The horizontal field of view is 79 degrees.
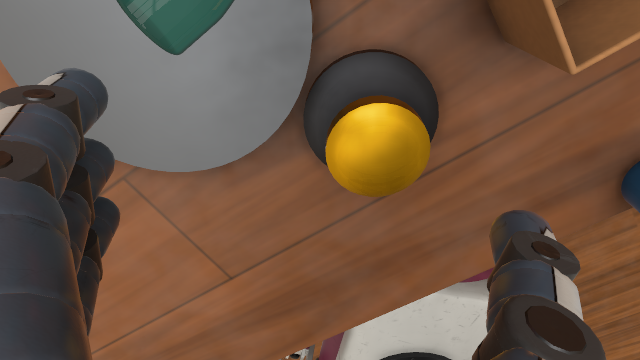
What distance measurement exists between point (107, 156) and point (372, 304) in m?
0.272

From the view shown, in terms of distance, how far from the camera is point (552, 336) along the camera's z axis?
0.083 m

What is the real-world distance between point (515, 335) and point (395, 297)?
0.866 ft

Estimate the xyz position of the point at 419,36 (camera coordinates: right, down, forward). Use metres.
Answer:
(0.059, -0.085, 0.228)

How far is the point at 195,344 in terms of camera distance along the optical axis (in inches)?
14.85

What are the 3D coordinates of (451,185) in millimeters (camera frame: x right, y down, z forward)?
(95, 4, 279)

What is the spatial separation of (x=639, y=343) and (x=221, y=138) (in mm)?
1826

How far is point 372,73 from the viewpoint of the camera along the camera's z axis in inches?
8.90

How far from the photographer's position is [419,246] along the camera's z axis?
308mm

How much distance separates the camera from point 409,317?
0.584 m

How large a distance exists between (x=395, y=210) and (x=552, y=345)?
0.690 feet

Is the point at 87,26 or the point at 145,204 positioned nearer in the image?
the point at 87,26

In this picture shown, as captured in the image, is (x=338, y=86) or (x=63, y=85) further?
(x=338, y=86)

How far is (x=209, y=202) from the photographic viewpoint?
0.292 meters

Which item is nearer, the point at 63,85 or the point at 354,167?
the point at 63,85

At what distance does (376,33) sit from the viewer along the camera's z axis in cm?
22.8

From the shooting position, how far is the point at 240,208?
0.965 ft

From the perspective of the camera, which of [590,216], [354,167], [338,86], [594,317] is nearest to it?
[354,167]

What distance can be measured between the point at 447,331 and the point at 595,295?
3.404 feet

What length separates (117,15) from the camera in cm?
20.6

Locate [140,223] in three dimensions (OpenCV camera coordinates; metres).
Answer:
(-0.141, 0.034, 0.304)

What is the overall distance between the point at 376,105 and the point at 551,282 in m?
0.117

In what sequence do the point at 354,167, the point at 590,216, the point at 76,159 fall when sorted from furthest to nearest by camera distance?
the point at 590,216, the point at 354,167, the point at 76,159
